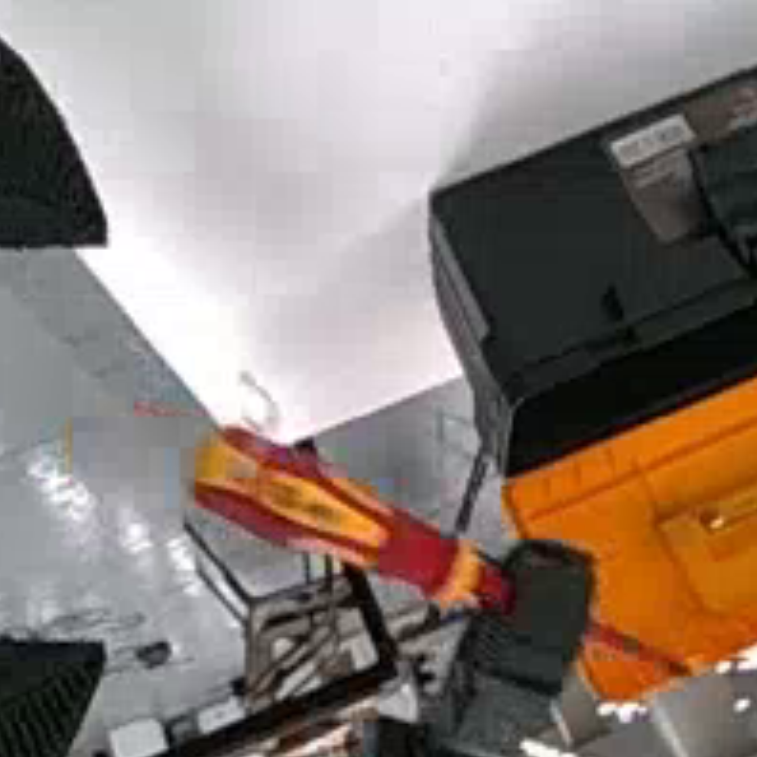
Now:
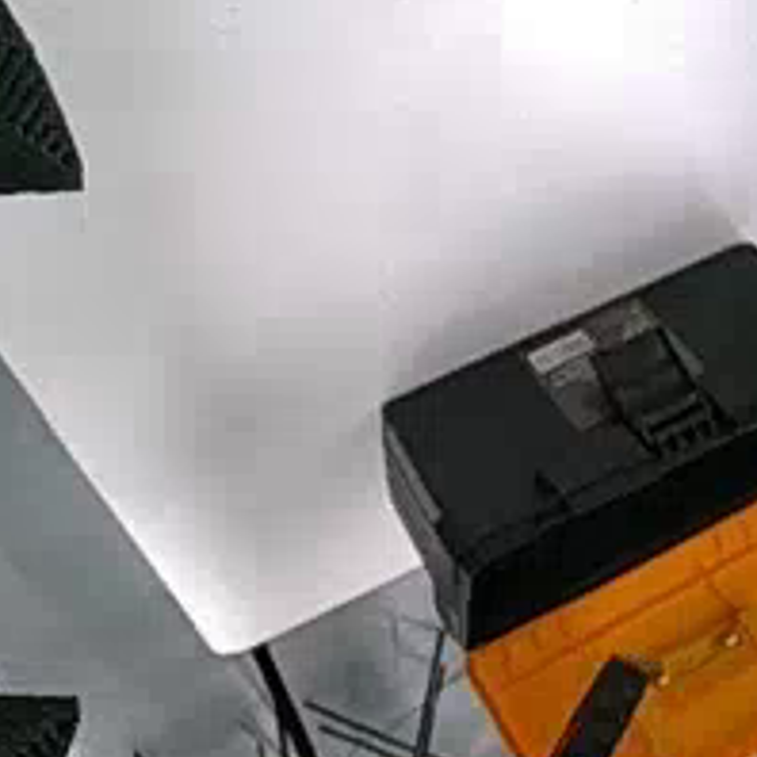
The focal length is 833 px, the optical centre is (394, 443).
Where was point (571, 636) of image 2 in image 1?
[619, 469]
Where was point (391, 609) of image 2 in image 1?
[438, 408]
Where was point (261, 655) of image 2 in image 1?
[303, 446]
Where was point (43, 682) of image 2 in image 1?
[95, 452]
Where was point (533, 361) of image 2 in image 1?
[617, 151]
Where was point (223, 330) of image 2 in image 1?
[238, 89]
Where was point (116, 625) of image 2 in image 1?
[163, 403]
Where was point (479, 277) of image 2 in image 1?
[564, 36]
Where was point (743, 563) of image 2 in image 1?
out of view
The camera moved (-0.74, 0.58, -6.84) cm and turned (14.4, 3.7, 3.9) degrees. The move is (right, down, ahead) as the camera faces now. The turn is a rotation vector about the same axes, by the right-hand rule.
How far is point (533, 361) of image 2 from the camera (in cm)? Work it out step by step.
In image 1: (617, 151)
Lens distortion: small
Corrected for the turn = (617, 151) rotated by (-14.4, -3.7, -3.9) degrees = (538, 362)
Parallax in x = 538 - 533 = 5 px, too small to triangulate
Depth by eye: about 60.2 cm
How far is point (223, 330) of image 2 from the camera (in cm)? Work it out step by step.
In image 1: (238, 89)
Lens distortion: small
Corrected for the turn = (238, 89) rotated by (-14.4, -3.7, -3.9) degrees = (178, 326)
Parallax in x = 178 - 223 = -45 px
Pixels from centre = 178 - 394 = -216 px
Depth = (focal length * move right - pixels from centre * move ahead) / parallax = (833 * (-0.74) - (-216) * (-6.84)) / (-45) = (-616.42 - 1477.44) / (-45) = -2093.86 / (-45) = 46.5 cm
